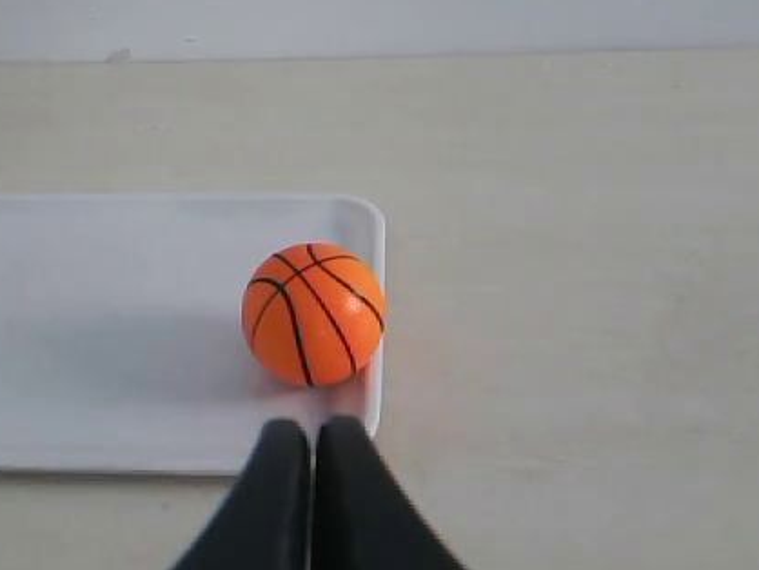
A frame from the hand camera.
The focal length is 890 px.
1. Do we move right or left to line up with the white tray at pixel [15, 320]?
left
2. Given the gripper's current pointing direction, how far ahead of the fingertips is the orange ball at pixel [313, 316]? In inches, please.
8.5
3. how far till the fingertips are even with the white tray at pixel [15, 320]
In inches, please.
11.7
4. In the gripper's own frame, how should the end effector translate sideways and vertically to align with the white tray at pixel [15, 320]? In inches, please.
left by 5.7 and down by 4.6
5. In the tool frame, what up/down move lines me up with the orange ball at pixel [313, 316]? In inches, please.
down by 3.0
